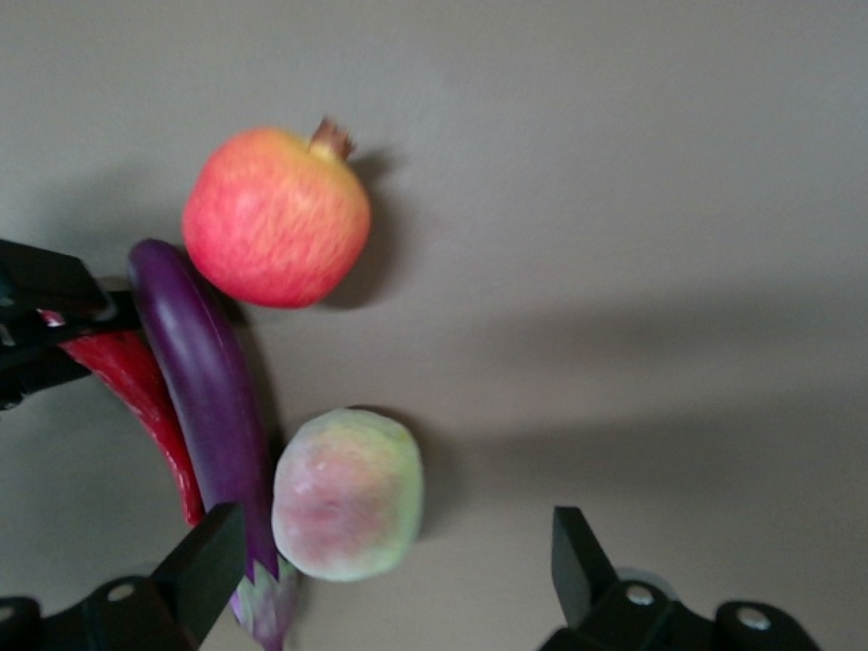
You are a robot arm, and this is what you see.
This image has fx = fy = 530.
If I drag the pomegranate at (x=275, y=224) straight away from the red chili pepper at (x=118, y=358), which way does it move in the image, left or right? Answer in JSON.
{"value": "right"}
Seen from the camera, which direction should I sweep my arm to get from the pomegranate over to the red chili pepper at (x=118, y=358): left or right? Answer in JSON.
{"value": "left"}
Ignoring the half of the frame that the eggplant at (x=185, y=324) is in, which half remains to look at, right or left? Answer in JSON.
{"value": "right"}
